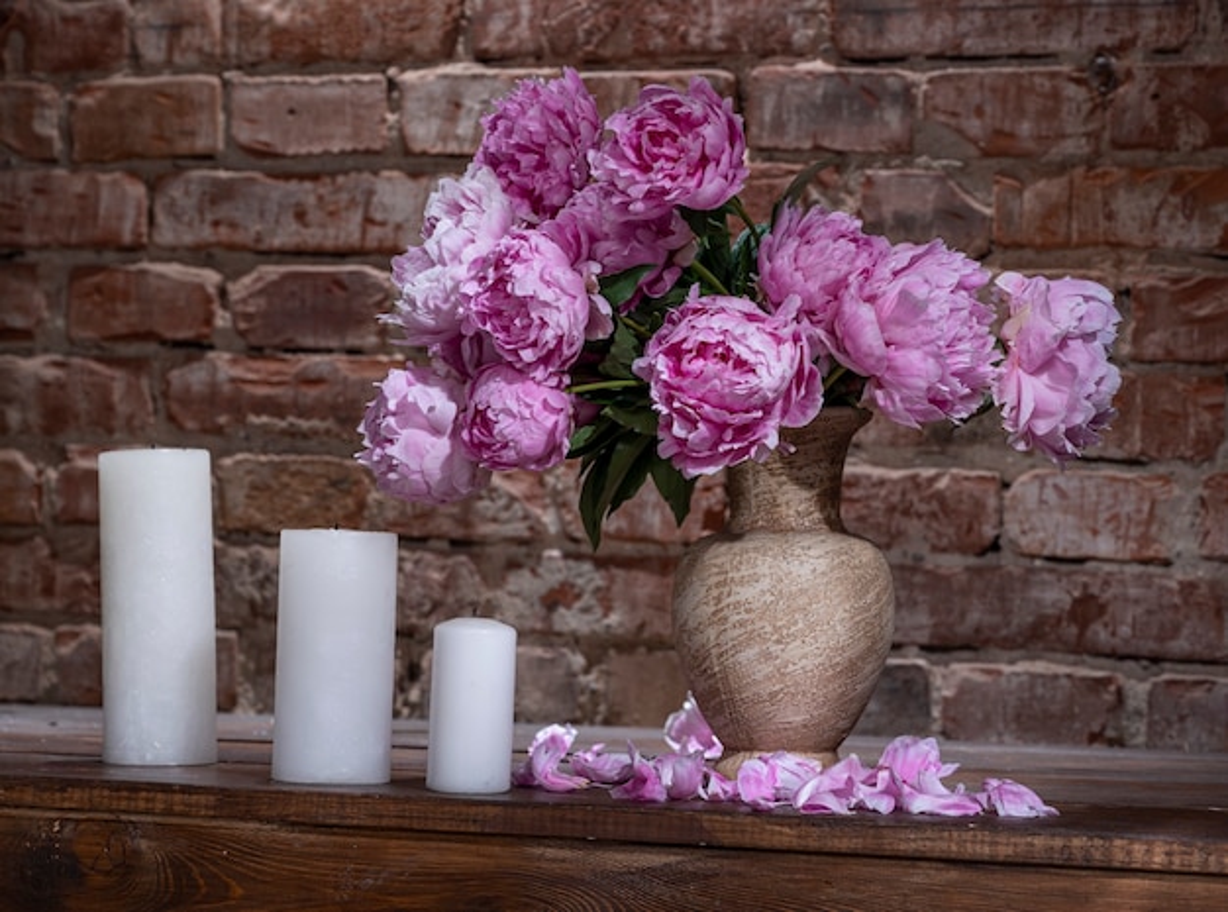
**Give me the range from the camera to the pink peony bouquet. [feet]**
6.1

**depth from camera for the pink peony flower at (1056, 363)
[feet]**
6.2

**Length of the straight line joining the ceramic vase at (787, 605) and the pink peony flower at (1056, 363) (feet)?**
0.8

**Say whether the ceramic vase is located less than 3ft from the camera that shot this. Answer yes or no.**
No.

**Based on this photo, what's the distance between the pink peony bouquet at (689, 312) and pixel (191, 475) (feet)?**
1.3

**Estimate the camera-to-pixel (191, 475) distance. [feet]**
6.6

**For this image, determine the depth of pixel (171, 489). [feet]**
6.6

